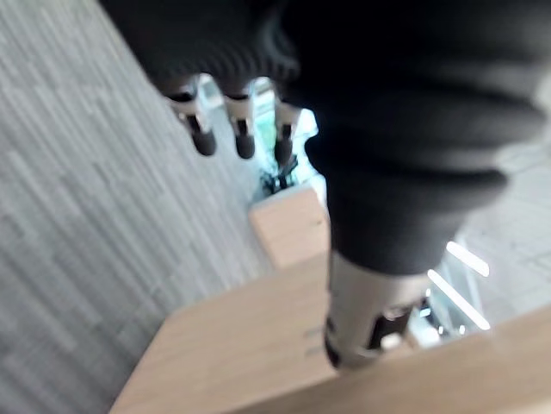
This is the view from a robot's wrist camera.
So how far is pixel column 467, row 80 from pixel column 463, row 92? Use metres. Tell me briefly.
~0.004 meters

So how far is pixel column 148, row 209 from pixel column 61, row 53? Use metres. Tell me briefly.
~0.726 meters

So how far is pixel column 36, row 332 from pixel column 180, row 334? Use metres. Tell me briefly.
~0.361 meters

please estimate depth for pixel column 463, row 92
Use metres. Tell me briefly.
About 0.087 meters.

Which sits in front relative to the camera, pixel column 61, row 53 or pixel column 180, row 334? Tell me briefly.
Should be pixel column 180, row 334.

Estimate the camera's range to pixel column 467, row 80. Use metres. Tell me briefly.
Approximately 0.085 meters.

